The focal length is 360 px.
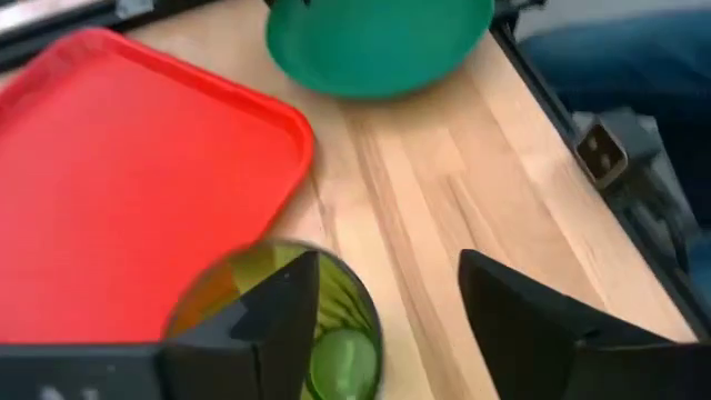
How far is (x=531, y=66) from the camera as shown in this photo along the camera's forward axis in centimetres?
36.7

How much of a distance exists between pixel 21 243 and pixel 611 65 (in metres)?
0.819

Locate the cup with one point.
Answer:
(332, 356)

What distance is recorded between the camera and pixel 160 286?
0.329 metres

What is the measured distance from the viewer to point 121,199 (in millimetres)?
380

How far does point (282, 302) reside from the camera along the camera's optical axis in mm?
71

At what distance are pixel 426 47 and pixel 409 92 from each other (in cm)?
6.1

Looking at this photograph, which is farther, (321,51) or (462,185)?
(321,51)

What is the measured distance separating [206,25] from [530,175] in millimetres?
456

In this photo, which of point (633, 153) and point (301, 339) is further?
point (633, 153)

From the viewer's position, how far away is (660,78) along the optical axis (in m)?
0.545

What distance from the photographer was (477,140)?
340 millimetres

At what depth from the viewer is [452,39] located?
38.6 cm

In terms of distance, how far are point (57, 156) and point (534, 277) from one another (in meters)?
0.531

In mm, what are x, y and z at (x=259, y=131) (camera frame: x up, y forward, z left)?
(77, 387, 107)

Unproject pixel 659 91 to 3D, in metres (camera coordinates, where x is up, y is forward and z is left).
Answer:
(0.174, 0.552, -0.467)

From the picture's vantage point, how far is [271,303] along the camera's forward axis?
0.071 m

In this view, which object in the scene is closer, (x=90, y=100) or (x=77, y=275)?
(x=77, y=275)
